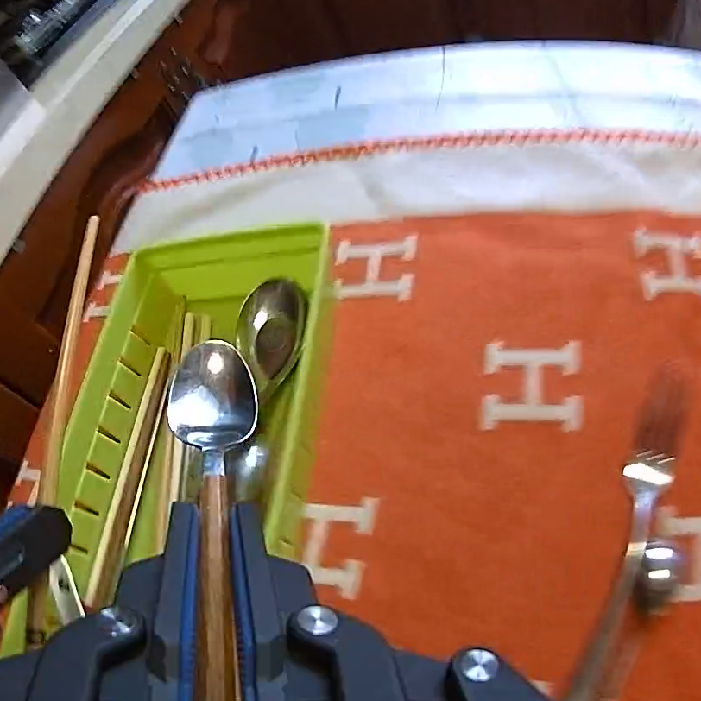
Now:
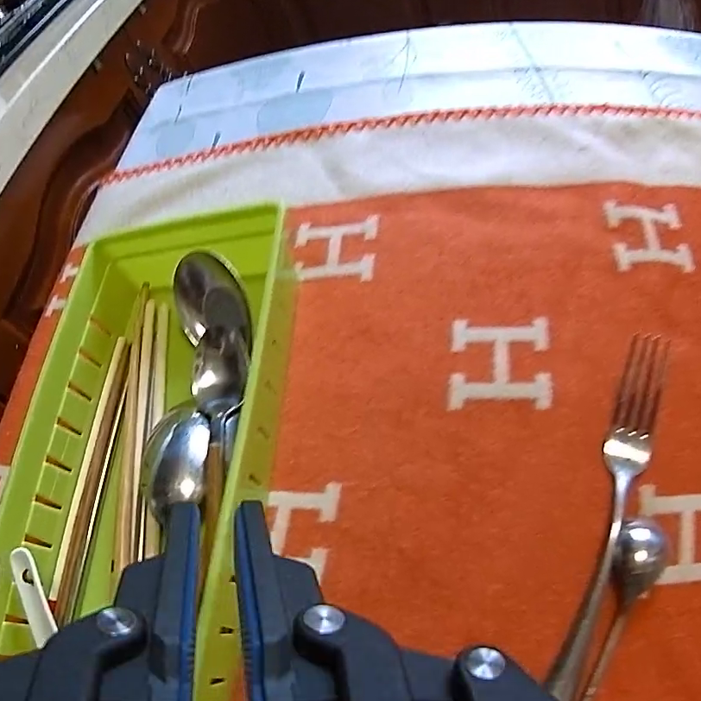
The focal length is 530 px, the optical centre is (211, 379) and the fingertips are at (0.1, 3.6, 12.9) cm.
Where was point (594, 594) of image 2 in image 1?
[613, 610]
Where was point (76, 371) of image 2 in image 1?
[117, 380]
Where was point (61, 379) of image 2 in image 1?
[102, 387]
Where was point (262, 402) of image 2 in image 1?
[305, 418]
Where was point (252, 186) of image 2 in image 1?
[292, 201]
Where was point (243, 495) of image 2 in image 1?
[285, 507]
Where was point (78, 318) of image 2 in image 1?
[119, 327]
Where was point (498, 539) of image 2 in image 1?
[525, 555]
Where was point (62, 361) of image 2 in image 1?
[103, 369]
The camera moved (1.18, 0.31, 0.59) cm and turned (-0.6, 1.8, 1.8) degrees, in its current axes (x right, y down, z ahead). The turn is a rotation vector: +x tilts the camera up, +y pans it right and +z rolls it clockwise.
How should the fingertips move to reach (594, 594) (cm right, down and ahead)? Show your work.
Match in image 1: (613, 610)
Lens distortion: too large to triangulate
Depth by eye ≈ 14.5 cm
Right of the camera ≈ 14.1 cm
Down from the camera ≈ 7.9 cm
From the fingertips = (right, down, depth) − fingertips = (14.1, 7.9, 14.5) − (0.1, 3.6, 12.9) = (14.0, 4.3, 1.6) cm
Would the fingertips close on that exact spot? no
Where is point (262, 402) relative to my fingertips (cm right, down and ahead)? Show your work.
Match in image 1: (305, 418)
Lens distortion: small
With the camera's turn undone = (305, 418) rotated by (0.6, -1.8, -1.8) degrees = (289, 410)
Parallax in x = 289 − 262 = 27 px
Pixels from centre = 289 − 211 = 78 px
Depth = (focal length × move right − pixels from centre × move ahead) / parallax = (530 × 1.18 − 78 × 0.59) / 27 = (625.4 − 46.02) / 27 = 579.38 / 27 = 21.5 cm
Right of the camera = (x − centre x) × depth / focal length = (262 − 211) × 21.5 / 530 = 2.1 cm
Down from the camera = (y − centre y) × depth / focal length = (402 − 379) × 21.5 / 530 = 0.9 cm
From the fingertips = (right, down, depth) − fingertips = (2.1, 0.9, 21.5) − (0.1, 3.6, 12.9) = (2.0, -2.7, 8.6) cm
Would the fingertips close on that exact spot? no
